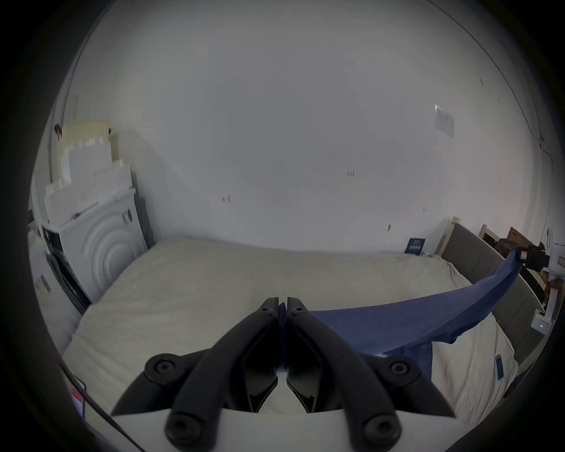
How far back from the lens is point column 287, row 158?
Options: 38.5 cm | 76.6 cm | 19.4 cm
76.6 cm
Find the depth of point column 429, row 230.
Options: 89.9 cm | 41.2 cm
89.9 cm
Out of point column 151, row 269 and point column 306, row 327, which one is the farther away?
Options: point column 306, row 327 | point column 151, row 269
point column 151, row 269
